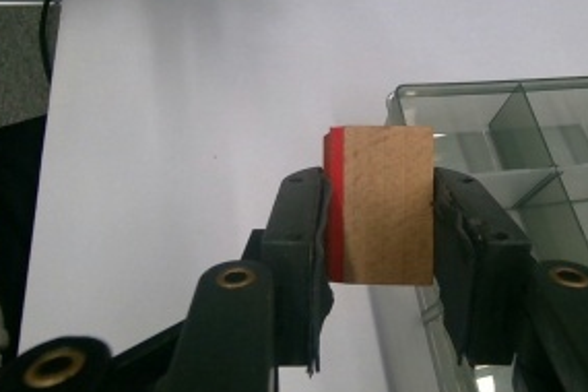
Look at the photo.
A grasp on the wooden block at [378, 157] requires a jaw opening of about 18 mm.
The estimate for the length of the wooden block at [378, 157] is 29 mm.
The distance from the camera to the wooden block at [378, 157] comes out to 83 mm.
